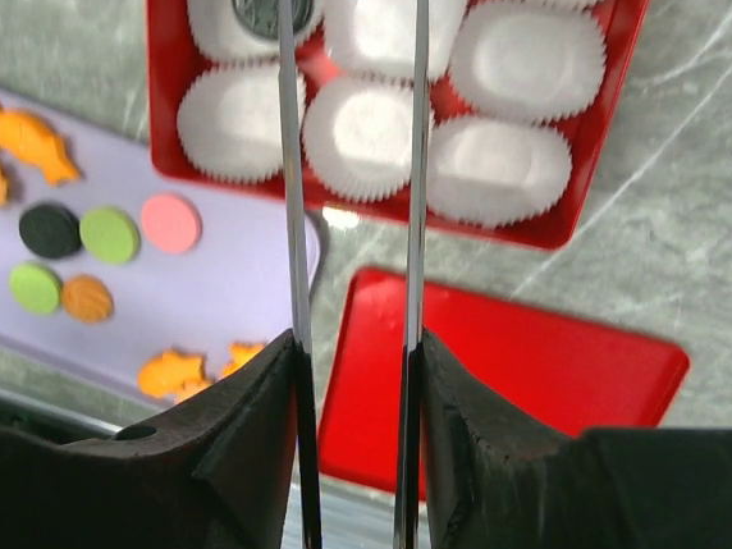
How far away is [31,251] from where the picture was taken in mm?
393

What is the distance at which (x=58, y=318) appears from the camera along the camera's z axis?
429 mm

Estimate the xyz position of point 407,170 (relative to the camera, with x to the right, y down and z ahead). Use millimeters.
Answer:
(27, -67, 324)

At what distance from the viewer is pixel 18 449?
0.124 ft

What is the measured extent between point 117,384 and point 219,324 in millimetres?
121

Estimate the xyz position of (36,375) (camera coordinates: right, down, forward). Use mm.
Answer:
(-303, 93, 464)

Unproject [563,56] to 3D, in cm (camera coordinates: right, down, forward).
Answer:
(11.2, -12.3, 28.1)

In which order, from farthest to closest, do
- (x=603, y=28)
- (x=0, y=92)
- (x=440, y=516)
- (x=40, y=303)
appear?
(x=40, y=303), (x=0, y=92), (x=603, y=28), (x=440, y=516)

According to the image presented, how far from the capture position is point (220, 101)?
0.323m

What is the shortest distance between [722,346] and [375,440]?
271 millimetres

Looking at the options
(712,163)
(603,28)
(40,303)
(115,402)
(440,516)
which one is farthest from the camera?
(115,402)

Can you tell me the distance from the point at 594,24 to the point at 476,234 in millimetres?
127

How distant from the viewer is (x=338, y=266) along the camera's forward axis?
14.60 inches

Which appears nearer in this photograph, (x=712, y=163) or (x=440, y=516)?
(x=440, y=516)

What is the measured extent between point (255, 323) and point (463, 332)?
0.162m

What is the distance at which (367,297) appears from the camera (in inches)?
14.75

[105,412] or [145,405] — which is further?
[105,412]

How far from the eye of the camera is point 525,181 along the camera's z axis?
30.6 cm

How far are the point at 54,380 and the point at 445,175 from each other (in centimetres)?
39.9

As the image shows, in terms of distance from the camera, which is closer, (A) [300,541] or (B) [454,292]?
(B) [454,292]

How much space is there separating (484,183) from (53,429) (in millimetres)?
451

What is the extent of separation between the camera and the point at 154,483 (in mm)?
52

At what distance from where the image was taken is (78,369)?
1.454 ft
